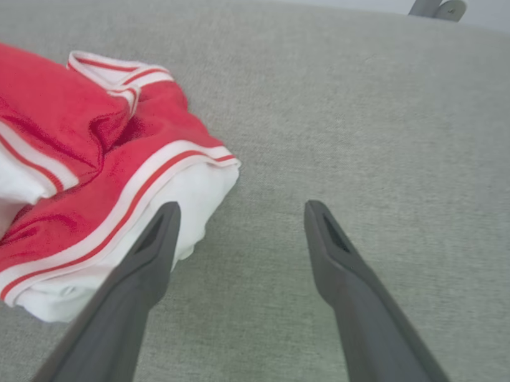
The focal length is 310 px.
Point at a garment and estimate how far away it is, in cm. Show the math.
Position in the image: (48, 144)
Edge pixels: (8, 304), (49, 61)
Span in pixels = sqrt((49 - 8)**2 + (304 - 61)**2) = 246 px
Physical span ~ 12.1 cm
Depth = focal length * physical span / span in pixels = 310 * 12.1 / 246 = 15.2 cm
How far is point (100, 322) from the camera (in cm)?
6.4
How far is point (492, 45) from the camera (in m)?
0.276
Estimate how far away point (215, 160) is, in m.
0.164
